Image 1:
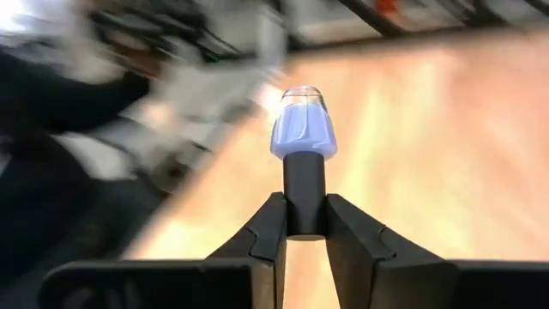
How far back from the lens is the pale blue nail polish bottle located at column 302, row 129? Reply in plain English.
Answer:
From where the picture was taken, the pale blue nail polish bottle located at column 302, row 129 is about 4.1 inches away.
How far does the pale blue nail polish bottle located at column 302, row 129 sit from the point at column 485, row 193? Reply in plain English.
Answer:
distance from the point at column 485, row 193 to the pale blue nail polish bottle located at column 302, row 129 is roughly 9.5 inches
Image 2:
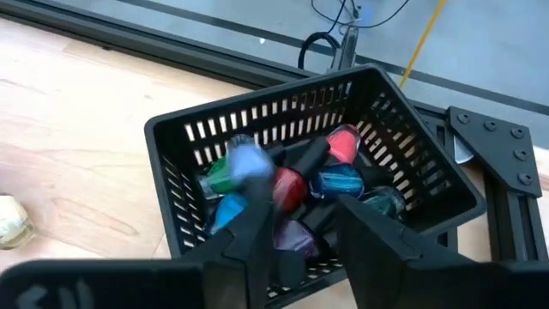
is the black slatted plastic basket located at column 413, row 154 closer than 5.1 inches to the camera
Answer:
Nope.
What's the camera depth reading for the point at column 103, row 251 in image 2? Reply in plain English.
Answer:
As far as I can tell, the point at column 103, row 251 in image 2 is 6.6 inches from the camera.
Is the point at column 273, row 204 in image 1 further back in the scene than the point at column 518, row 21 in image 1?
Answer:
Nope.
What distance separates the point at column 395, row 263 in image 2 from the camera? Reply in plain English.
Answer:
As far as I can tell, the point at column 395, row 263 in image 2 is 2.4 inches from the camera.
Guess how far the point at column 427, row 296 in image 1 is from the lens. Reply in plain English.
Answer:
Looking through the camera, the point at column 427, row 296 in image 1 is about 1.7 inches away.
